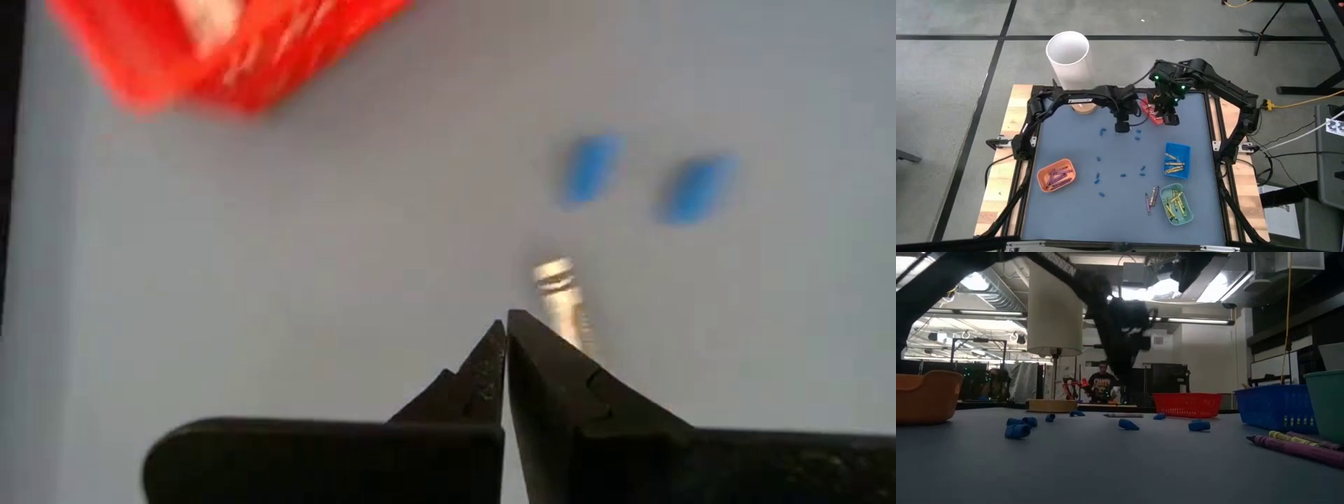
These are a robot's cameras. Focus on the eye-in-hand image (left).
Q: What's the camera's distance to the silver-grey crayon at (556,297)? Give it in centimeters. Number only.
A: 16.1
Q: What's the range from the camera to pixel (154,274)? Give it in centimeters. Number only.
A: 16.9
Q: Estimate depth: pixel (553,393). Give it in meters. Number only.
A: 0.068
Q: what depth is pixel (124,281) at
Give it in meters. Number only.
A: 0.170
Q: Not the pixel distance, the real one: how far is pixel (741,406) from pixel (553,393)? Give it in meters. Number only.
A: 0.127
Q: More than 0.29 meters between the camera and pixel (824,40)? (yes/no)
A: no
